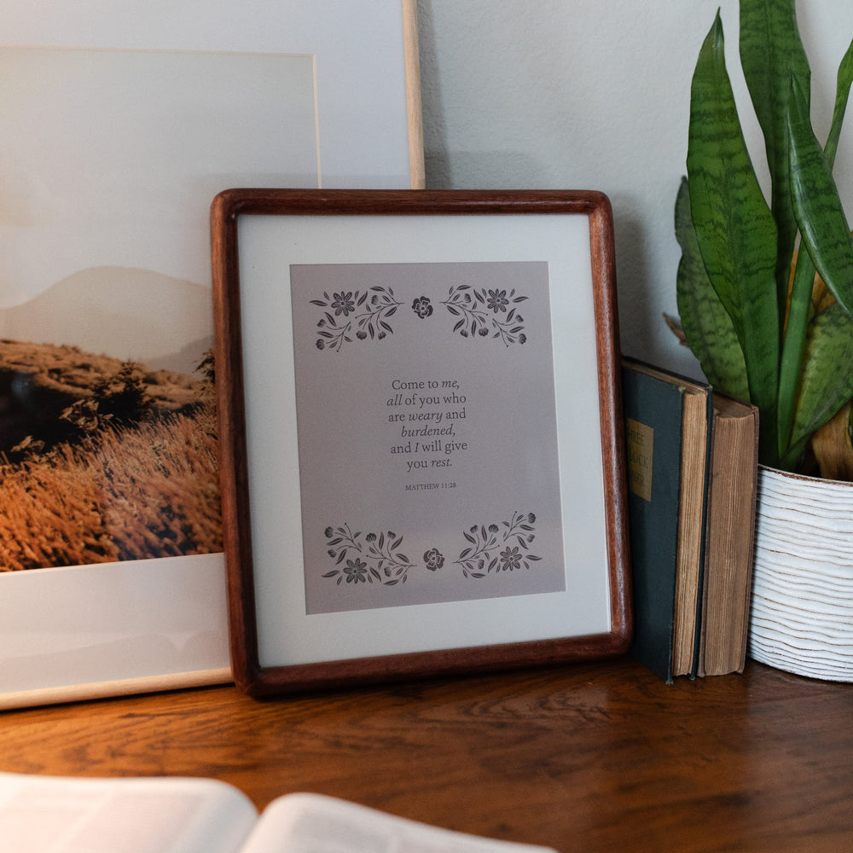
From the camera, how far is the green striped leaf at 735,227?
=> 70.5cm
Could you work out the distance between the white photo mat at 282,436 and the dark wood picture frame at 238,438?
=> 2.7cm
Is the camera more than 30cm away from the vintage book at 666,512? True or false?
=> true
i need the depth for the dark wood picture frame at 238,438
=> 68.3cm
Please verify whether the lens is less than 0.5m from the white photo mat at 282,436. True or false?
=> false
